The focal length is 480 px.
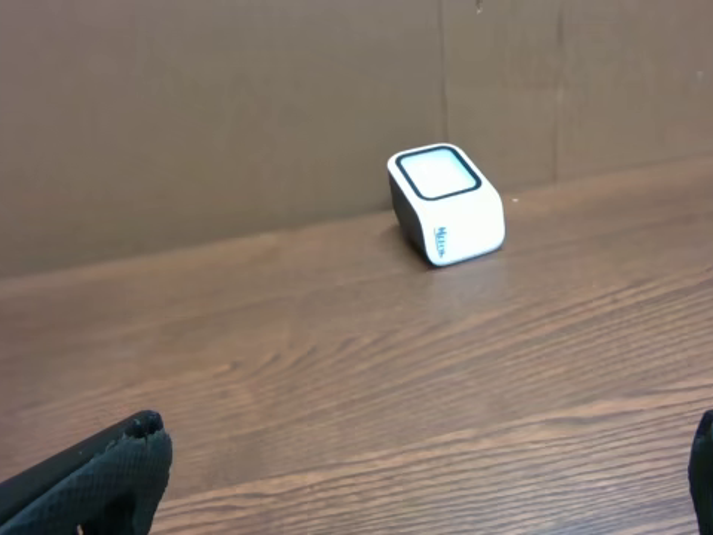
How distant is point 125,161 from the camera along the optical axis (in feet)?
1.969

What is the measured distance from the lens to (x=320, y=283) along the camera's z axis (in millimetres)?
494

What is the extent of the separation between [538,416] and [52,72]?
0.593 m

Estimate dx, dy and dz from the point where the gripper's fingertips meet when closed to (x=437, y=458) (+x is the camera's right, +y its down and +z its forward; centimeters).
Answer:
(4.1, 8.2, 19.5)

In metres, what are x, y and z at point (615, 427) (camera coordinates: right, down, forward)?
(0.160, 0.099, 0.283)

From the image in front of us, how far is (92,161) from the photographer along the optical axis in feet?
1.965

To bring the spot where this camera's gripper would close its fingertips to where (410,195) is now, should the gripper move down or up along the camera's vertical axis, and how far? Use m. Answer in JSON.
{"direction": "up", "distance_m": 0.106}

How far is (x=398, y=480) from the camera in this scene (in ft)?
0.921

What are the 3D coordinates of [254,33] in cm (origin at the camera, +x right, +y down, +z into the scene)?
(-10.9, -25.4, 53.6)

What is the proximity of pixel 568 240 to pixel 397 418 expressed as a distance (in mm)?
286

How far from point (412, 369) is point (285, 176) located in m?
0.343

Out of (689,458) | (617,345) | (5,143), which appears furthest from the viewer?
(5,143)

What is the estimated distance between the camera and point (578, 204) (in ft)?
1.827

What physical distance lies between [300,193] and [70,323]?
0.288m

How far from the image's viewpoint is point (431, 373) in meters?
0.354

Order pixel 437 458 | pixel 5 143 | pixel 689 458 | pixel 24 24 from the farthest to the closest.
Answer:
pixel 5 143, pixel 24 24, pixel 437 458, pixel 689 458

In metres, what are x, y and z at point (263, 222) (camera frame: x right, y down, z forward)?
(-0.119, -0.059, 0.646)

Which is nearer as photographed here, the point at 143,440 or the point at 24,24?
the point at 143,440

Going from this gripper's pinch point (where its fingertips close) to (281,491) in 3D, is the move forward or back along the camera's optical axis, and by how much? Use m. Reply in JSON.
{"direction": "forward", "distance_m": 0.196}

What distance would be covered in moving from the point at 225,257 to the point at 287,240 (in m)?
0.075

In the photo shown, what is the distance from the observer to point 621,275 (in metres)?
0.418

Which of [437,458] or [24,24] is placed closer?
[437,458]

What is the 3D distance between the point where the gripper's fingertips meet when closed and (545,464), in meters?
0.219

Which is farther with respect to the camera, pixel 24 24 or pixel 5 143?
pixel 5 143

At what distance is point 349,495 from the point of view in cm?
27.9

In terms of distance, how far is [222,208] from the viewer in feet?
2.080

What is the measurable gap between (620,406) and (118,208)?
1.950ft
